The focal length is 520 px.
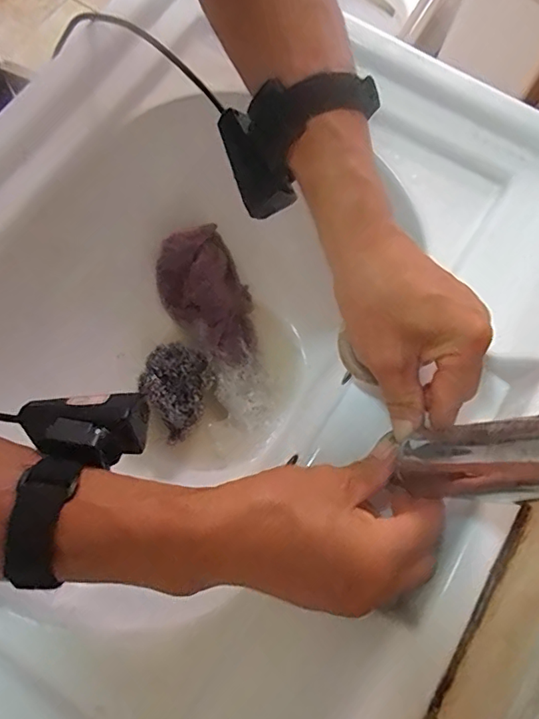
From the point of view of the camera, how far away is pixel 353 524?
0.269 m

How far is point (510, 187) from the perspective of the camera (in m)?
0.440

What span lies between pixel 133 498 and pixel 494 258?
354mm

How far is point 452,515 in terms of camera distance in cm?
32.6

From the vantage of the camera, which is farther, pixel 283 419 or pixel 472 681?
pixel 283 419

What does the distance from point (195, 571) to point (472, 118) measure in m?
0.421

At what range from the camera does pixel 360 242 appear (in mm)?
297

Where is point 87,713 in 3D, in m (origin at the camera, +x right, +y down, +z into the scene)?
(-0.112, 0.218, 0.316)

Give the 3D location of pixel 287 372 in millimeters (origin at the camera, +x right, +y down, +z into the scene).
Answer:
(18, 13, 528)

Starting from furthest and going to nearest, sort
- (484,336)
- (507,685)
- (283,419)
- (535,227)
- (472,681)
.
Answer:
(283,419) > (535,227) > (484,336) > (472,681) > (507,685)

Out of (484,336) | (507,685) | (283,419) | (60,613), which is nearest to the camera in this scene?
(507,685)

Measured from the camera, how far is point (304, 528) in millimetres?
263

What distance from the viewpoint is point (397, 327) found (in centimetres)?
30.1

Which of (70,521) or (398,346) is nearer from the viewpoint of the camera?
(70,521)

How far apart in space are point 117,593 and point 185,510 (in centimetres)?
14.4

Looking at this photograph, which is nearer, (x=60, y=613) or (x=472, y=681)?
(x=472, y=681)

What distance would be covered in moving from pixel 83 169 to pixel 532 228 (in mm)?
481

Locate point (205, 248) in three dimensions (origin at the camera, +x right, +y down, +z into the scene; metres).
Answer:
(-0.064, -0.111, 0.516)

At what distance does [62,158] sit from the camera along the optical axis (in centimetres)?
59.7

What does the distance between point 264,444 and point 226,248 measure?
0.208 meters

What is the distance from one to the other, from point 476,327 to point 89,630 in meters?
0.314

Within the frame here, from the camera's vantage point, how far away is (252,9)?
0.958ft

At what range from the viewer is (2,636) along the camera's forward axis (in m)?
0.329
